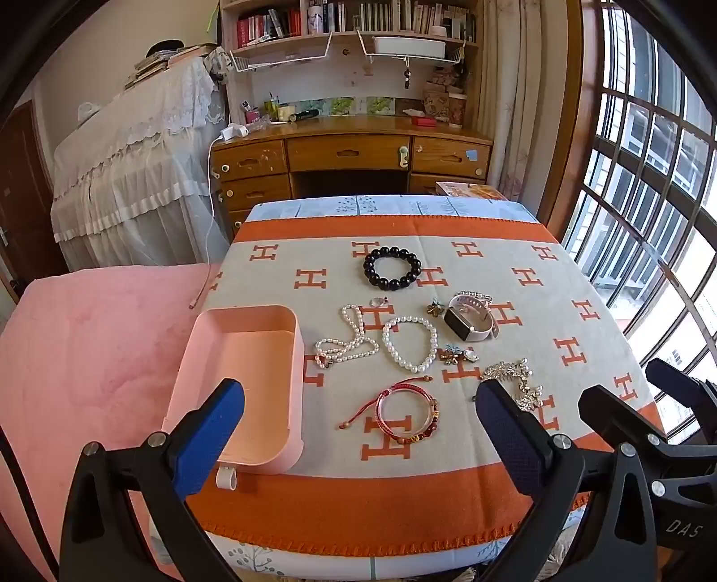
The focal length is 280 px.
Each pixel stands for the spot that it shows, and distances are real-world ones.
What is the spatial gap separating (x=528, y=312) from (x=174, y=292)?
2.444 feet

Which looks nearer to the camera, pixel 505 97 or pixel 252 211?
pixel 252 211

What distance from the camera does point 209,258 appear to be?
122.7cm

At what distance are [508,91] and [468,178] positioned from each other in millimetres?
440

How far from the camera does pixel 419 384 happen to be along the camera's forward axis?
28.0 centimetres

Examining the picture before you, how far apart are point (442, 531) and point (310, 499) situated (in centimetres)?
12.2

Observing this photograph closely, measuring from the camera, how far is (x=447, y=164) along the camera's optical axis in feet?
3.22

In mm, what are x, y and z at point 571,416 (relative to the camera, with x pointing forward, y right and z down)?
(229, 250, 131)

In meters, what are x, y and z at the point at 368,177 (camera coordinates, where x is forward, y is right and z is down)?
(1.081, 0.050, -0.535)

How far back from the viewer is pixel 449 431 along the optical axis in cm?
24.0

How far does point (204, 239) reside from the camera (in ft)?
3.82

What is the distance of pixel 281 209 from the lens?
22.44 inches

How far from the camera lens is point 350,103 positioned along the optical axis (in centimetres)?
123.8

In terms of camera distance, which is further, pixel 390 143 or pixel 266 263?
pixel 390 143

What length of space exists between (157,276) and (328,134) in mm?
795

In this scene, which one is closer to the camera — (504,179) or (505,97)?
(505,97)

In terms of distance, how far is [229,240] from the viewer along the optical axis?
52.45 inches

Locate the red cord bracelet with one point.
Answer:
[405,414]
